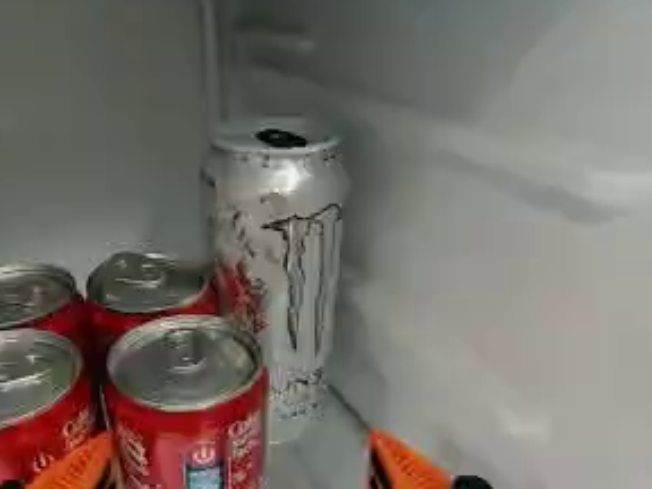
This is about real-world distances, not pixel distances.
Q: Find the distance between the spot at [503, 309] and the spot at [270, 381].
A: Around 109 millimetres
Q: depth from camera for the spot at [155, 103]
A: Around 379 millimetres
Q: Compare the depth of the spot at [245, 207] and the spot at [266, 3]. Which is farther?
A: The spot at [266, 3]
Q: The spot at [50, 476] vs the spot at [503, 309]: is the first one farther from the camera?
A: No
